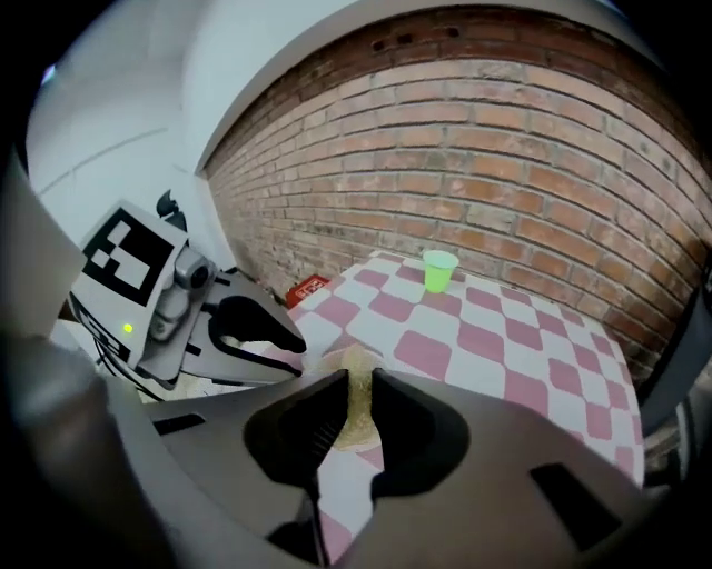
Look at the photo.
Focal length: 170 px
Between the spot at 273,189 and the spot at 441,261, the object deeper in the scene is the spot at 273,189.
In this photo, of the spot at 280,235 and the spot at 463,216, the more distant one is the spot at 280,235.
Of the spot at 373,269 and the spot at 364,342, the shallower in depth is the spot at 364,342.
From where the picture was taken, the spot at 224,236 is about 189.2 centimeters away.
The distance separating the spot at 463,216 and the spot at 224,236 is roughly 263.8 centimeters.
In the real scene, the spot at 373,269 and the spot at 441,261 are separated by 18.6 centimeters, point to point.
